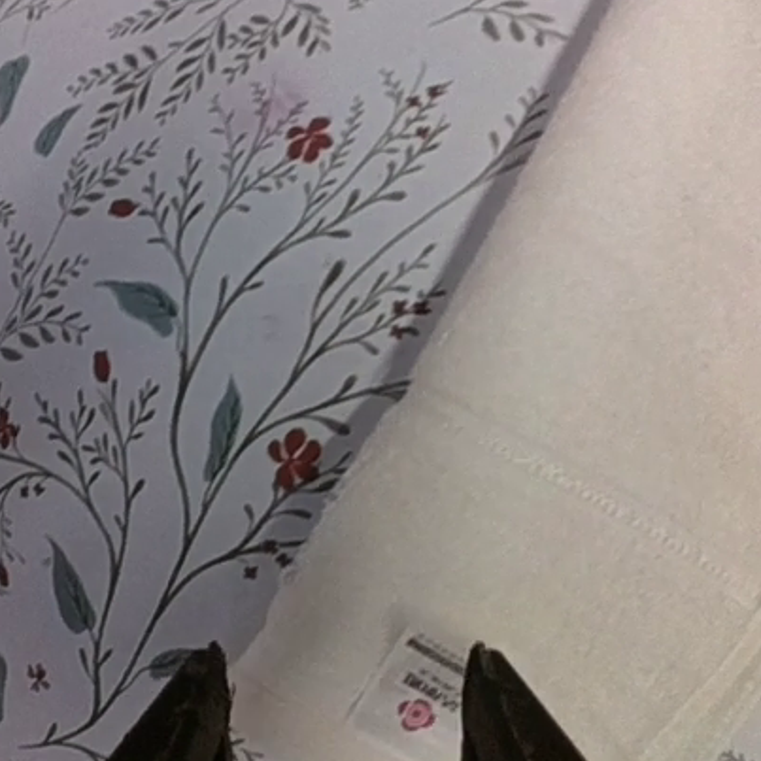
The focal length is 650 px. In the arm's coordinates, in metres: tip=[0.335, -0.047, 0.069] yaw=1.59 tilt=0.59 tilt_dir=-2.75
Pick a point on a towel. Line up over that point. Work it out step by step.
Towel: at (610, 484)
Going straight down, the gripper lands at: (410, 579)
Offset right in the image ≈ 0.050 m
Offset up in the image ≈ 0.024 m
Image right, in the arm's axes = (cos(yaw), sin(yaw)) = (cos(1.59), sin(1.59)) = (-0.019, 1.000)
Image up, in the arm's axes = (-sin(yaw), cos(yaw)) = (-1.000, -0.019)
Move = offset right × image right + offset up × image up = 0.050 × (-0.019, 1.000) + 0.024 × (-1.000, -0.019) = (-0.025, 0.050) m
Target = tip + move = (0.335, -0.047) + (-0.025, 0.050) = (0.310, 0.003) m
Distance to move = √((-0.025)² + 0.050²) = 0.056 m
Lined up already (within 0.02 m)? 0.056 ≥ 0.02, so no
